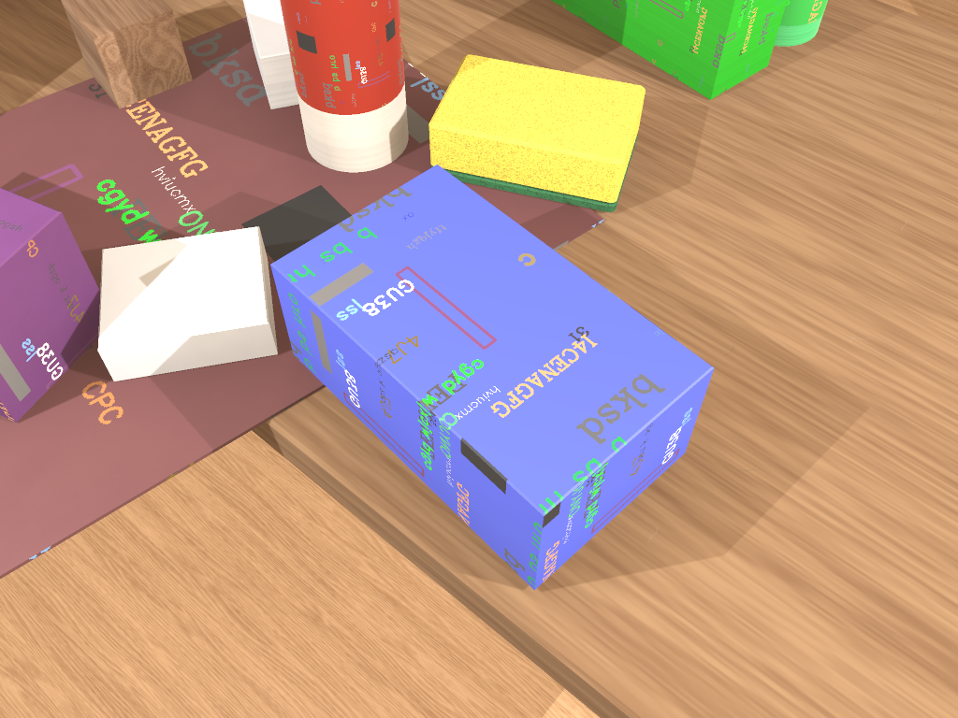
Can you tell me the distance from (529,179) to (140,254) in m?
0.205

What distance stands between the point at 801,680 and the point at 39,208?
36.7 cm

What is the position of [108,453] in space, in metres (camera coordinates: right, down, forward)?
(-0.165, 0.042, 0.407)

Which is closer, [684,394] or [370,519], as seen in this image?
[684,394]

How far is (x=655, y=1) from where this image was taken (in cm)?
55.9

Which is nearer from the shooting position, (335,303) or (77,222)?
(335,303)

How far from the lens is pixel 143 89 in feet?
1.829

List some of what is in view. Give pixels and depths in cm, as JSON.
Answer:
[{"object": "box", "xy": [185, 304], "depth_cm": 42.8}, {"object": "cube", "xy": [129, 47], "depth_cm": 53.4}]

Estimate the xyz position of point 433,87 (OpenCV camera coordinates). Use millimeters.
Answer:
(-28, -169, 571)

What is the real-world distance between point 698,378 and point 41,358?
290 millimetres

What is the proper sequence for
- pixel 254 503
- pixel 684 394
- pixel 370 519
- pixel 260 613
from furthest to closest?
pixel 254 503 → pixel 260 613 → pixel 370 519 → pixel 684 394

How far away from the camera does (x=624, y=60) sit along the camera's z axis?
592 millimetres

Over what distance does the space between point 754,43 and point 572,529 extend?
355 millimetres

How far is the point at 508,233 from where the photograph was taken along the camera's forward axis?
402 millimetres

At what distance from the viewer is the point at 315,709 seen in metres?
1.041

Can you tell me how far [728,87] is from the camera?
571 millimetres

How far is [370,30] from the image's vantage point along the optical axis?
0.456 metres

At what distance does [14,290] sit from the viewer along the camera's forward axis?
15.23 inches
